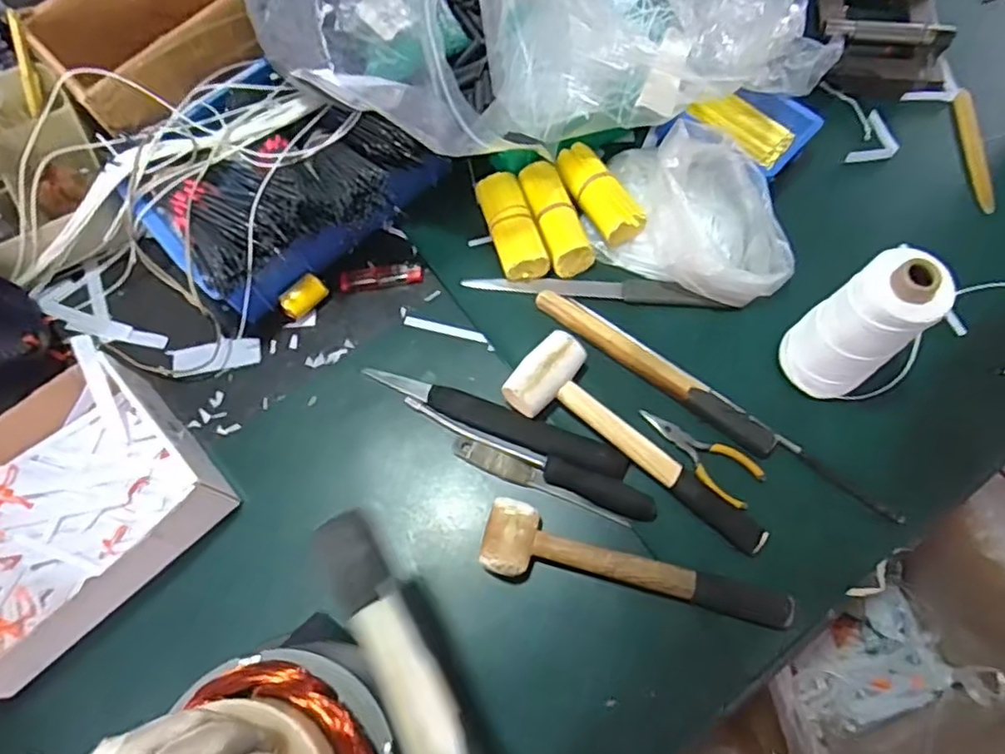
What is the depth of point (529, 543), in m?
0.513
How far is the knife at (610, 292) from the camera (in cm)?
64.8
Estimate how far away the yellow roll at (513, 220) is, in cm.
66.2
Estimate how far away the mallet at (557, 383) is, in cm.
56.9
